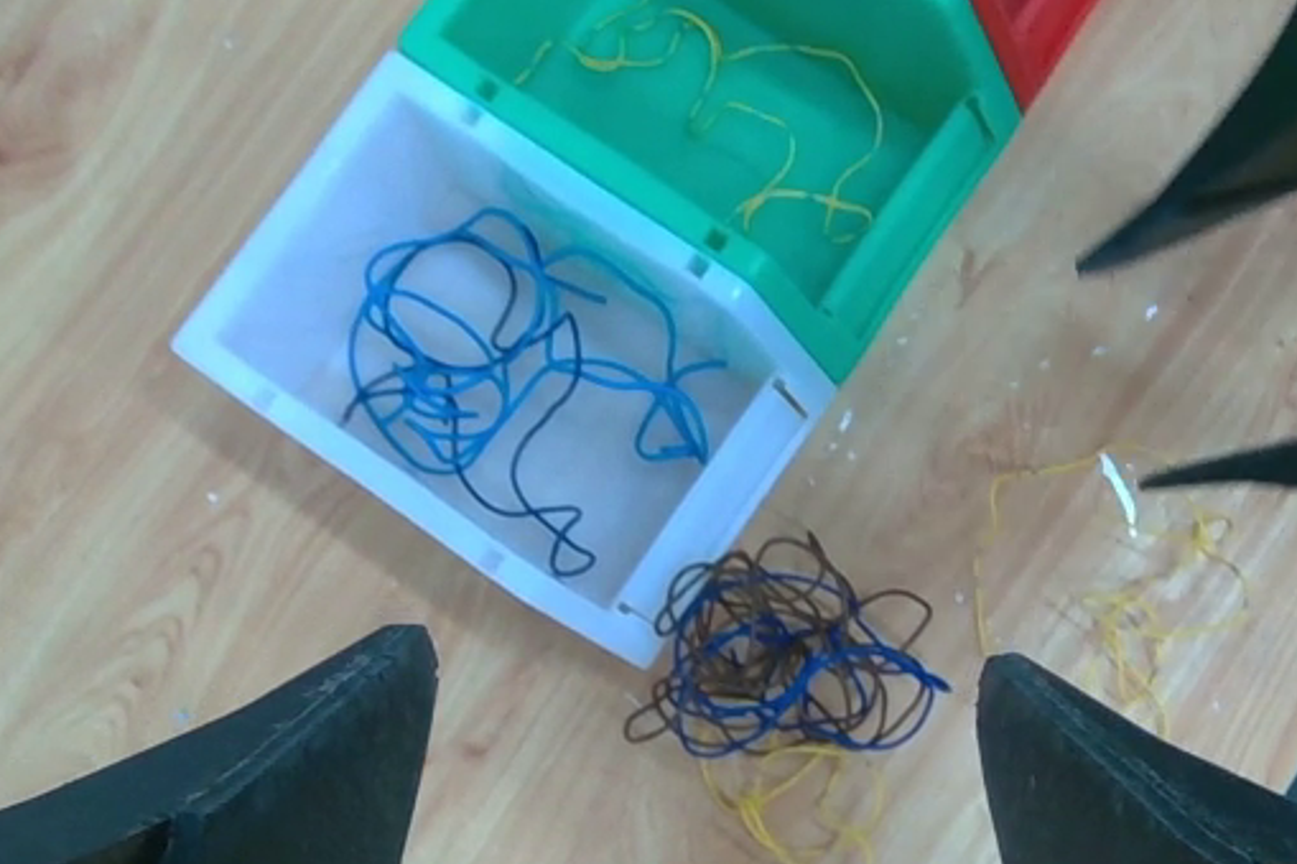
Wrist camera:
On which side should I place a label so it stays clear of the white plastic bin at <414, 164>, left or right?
right
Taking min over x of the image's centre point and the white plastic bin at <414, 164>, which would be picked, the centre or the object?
the object
